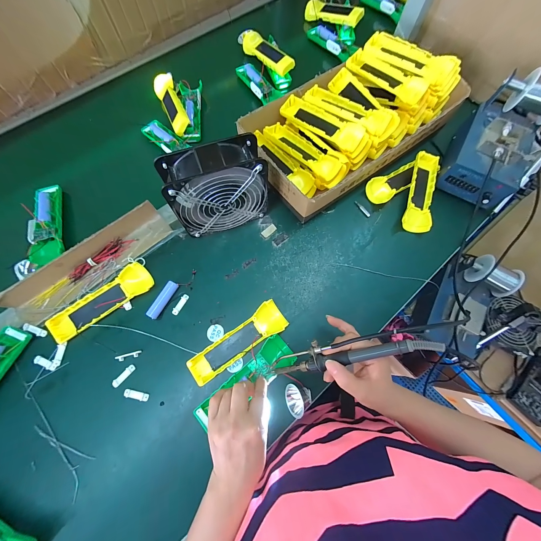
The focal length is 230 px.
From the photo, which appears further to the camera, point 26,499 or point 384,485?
point 26,499

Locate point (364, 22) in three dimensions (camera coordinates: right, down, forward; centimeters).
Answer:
(30.3, -80.3, 75.8)

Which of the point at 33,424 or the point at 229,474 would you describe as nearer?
the point at 229,474

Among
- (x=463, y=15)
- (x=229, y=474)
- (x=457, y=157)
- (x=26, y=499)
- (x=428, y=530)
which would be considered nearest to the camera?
(x=428, y=530)

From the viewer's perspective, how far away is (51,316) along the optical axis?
0.386 metres

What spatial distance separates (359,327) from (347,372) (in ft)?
0.479

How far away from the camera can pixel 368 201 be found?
1.548 feet

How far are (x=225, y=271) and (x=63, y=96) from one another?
2.080ft

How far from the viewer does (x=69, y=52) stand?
21.28 inches

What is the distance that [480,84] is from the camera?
559 mm

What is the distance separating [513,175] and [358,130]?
288mm

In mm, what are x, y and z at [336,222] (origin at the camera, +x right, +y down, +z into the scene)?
(129, -95, 459)

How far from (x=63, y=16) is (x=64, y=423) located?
2.591 ft

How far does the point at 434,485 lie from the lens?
195 millimetres

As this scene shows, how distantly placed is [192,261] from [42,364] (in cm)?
27.7

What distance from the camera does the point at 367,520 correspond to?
7.30 inches

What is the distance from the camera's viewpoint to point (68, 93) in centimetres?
58.9

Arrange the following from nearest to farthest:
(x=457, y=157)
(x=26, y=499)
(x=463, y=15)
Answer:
1. (x=26, y=499)
2. (x=457, y=157)
3. (x=463, y=15)

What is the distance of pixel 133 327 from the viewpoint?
1.274 ft

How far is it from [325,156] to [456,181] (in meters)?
0.261

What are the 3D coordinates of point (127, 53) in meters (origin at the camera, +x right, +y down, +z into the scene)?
(-0.371, -0.564, 0.608)

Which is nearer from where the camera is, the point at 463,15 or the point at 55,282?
the point at 55,282

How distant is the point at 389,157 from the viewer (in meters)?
0.451
